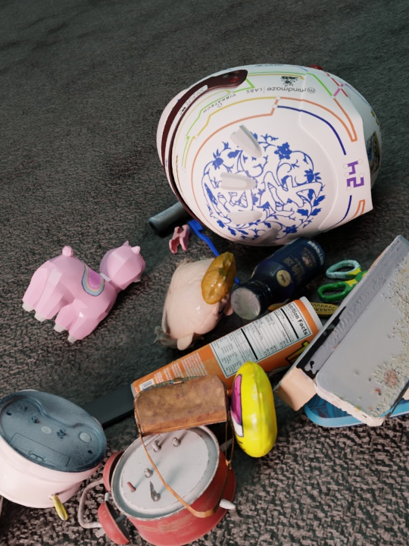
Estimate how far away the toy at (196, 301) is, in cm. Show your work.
Edges: (208, 258), (182, 350)
Real size across the view ~ 11.3 cm
Apparent size = sqrt((208 - 182)**2 + (350 - 258)**2) = 96 px
Focal length ~ 690 px
Distance = focal length * real size / apparent size = 690 * 11.3 / 96 = 81.2 cm
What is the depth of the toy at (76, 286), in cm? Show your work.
Edges: (135, 246), (57, 332)
Real size across the view ~ 15.5 cm
Apparent size = sqrt((135 - 57)**2 + (332 - 246)**2) = 116 px
Distance = focal length * real size / apparent size = 690 * 15.5 / 116 = 92.2 cm
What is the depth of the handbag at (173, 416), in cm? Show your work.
Edges: (198, 377), (197, 517)
Real size across the view ~ 12.7 cm
Apparent size = sqrt((198 - 197)**2 + (517 - 377)**2) = 140 px
Distance = focal length * real size / apparent size = 690 * 12.7 / 140 = 62.6 cm
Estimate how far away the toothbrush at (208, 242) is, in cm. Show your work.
Edges: (191, 219), (239, 283)
Real size across the view ~ 11.3 cm
Apparent size = sqrt((239 - 191)**2 + (283 - 219)**2) = 80 px
Distance = focal length * real size / apparent size = 690 * 11.3 / 80 = 97.5 cm
